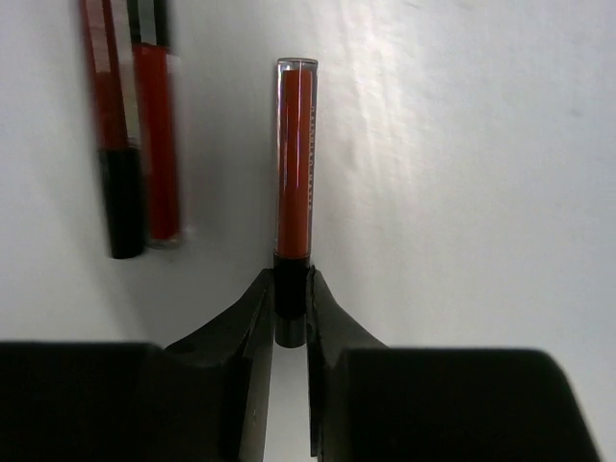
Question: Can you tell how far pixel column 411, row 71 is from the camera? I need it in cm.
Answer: 12.7 cm, roughly.

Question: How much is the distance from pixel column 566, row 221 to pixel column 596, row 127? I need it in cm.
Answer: They're about 3.7 cm apart.

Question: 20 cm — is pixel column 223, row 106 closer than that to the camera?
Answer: Yes

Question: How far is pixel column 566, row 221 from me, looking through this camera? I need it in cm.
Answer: 15.0 cm.

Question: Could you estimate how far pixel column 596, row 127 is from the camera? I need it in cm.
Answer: It's 13.7 cm away.

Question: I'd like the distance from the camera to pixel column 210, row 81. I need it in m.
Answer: It's roughly 0.125 m from the lens.

